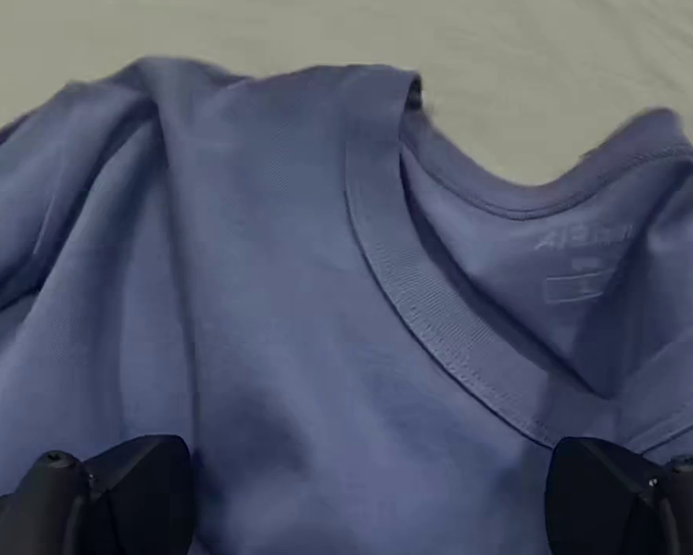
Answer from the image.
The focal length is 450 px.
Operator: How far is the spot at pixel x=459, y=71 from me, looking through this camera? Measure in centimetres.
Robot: About 17.2 cm.
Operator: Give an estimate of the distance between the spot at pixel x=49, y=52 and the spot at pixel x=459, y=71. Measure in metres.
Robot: About 0.230 m.
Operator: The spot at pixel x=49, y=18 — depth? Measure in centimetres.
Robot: About 23.1 cm.
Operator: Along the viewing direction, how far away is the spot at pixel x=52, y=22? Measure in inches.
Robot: About 8.9 in.
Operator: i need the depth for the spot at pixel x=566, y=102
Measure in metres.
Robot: About 0.161 m.
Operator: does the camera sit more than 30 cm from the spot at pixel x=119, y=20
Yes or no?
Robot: No.
